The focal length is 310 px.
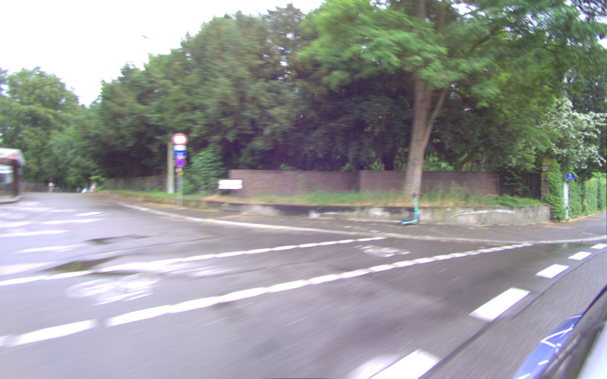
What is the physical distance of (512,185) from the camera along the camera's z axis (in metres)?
18.4

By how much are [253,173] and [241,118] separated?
10.1 ft

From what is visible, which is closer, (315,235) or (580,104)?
(315,235)

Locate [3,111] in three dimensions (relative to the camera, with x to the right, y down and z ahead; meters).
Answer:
(-41.49, -10.06, 43.97)

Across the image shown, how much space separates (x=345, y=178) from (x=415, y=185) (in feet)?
15.5

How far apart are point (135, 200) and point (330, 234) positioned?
17.9 meters

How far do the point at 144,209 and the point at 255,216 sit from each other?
7.11 meters

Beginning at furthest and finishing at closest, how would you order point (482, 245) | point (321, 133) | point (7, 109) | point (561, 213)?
point (7, 109) > point (561, 213) > point (321, 133) > point (482, 245)

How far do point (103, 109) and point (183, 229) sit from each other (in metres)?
15.6

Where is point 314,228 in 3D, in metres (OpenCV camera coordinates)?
(0.51, 1.40, 10.65)

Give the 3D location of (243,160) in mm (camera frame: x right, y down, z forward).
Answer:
(-3034, -1299, 16975)

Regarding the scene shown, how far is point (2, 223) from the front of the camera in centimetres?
1097

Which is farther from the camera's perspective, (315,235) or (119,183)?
(119,183)

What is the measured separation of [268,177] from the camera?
16.6 metres

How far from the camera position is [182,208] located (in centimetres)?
1577

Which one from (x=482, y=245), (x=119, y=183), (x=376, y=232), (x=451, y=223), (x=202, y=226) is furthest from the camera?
(x=119, y=183)

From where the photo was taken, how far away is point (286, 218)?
12868 millimetres

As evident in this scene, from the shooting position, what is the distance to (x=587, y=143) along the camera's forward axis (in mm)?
17644

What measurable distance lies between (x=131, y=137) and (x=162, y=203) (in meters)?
6.30

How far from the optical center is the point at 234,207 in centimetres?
1455

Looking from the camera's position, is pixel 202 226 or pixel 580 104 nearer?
pixel 202 226

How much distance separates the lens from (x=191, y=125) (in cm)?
1673

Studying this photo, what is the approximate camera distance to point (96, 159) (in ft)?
128
